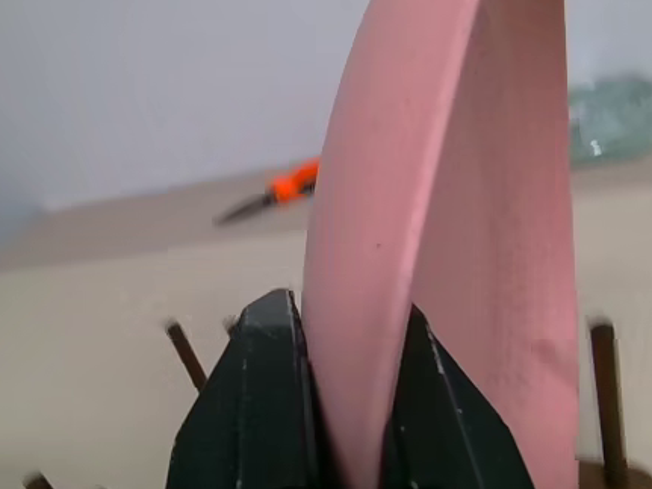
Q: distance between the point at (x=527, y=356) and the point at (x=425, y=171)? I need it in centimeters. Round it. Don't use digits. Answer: Sixteen centimetres
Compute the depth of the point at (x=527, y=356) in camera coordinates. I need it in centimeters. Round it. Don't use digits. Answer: Twenty centimetres
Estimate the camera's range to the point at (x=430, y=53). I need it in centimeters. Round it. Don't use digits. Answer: Seven centimetres
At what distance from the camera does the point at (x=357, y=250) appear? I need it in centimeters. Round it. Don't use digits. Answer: Seven centimetres
